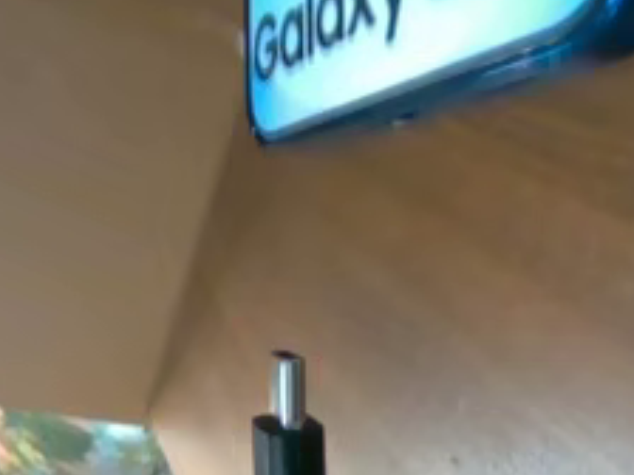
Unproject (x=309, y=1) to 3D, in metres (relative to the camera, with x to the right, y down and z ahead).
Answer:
(-0.001, -0.029, 0.113)

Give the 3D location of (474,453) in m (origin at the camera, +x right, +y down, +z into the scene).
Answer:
(0.078, 0.107, 0.449)

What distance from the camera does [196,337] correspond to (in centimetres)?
83.5

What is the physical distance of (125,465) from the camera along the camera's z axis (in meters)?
2.785

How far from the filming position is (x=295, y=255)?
0.684 m

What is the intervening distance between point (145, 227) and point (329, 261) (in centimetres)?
28.5

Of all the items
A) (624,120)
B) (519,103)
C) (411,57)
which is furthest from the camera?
(519,103)

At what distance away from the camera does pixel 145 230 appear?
0.863m

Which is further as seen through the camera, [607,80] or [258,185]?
[258,185]

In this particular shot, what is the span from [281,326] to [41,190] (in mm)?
281

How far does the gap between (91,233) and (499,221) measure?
47.8 cm

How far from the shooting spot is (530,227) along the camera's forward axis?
45.0 centimetres

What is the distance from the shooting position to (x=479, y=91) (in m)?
0.085

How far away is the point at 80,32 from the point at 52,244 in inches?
7.50

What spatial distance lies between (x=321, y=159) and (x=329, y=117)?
0.572 meters

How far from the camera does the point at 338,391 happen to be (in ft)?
1.910

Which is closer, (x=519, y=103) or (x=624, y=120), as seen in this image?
(x=624, y=120)

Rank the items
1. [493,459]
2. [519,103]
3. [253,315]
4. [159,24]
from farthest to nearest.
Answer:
[159,24], [253,315], [519,103], [493,459]

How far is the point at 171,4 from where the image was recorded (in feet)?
2.672

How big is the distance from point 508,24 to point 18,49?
76.3 cm

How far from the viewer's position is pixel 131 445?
277.6 centimetres

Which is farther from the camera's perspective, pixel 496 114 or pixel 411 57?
pixel 496 114

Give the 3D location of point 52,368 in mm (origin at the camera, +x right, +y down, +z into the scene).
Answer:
(-251, 126, 868)
